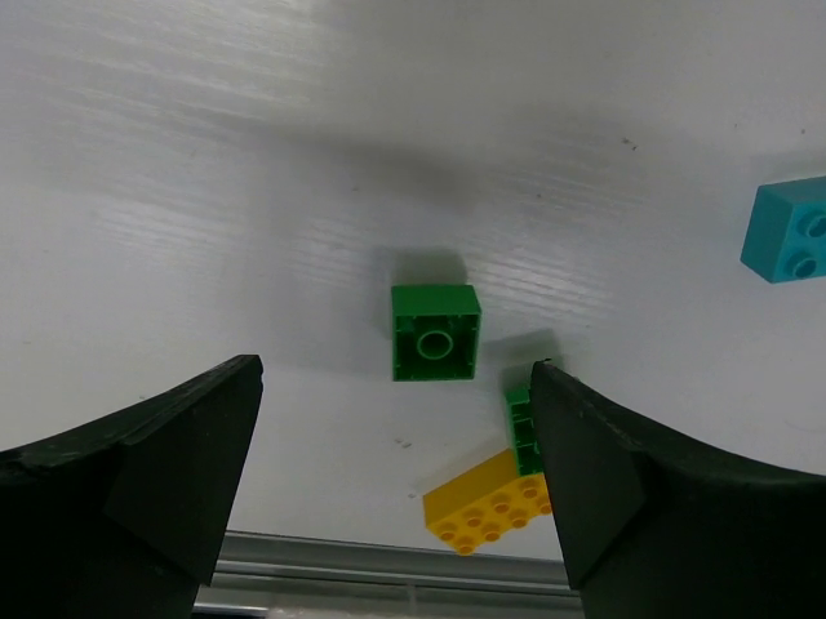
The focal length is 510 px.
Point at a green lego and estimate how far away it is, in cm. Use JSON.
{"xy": [436, 319], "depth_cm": 18.6}
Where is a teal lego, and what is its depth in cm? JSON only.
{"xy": [784, 248], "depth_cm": 17.8}
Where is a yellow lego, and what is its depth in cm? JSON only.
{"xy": [488, 502], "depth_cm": 24.3}
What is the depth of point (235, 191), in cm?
17.2
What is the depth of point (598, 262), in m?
0.197
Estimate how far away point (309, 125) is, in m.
0.162
